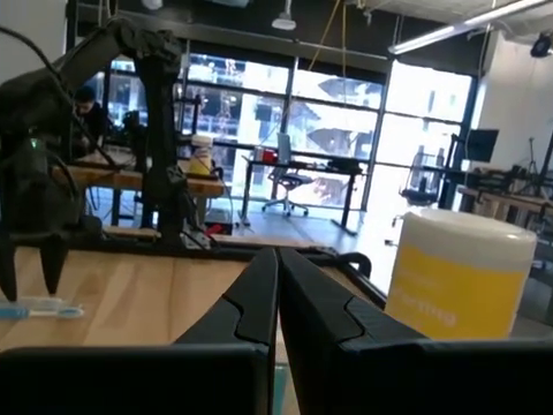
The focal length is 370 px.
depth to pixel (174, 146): 0.69m
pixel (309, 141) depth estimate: 5.02m
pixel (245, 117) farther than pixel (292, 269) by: 4.71m
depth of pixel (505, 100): 4.97m
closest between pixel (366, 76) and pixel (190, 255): pixel (190, 255)
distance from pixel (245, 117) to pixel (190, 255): 4.25m
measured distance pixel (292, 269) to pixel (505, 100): 5.83m
